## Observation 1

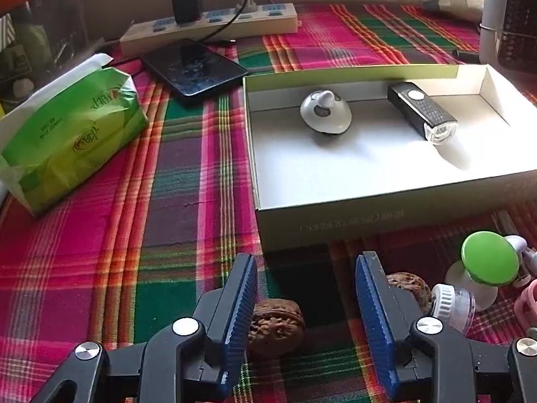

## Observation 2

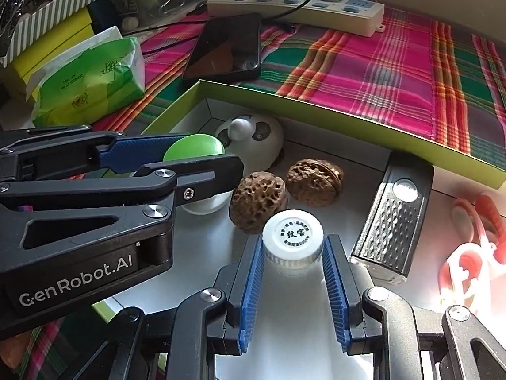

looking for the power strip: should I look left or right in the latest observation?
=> Right
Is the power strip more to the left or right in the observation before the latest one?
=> Left
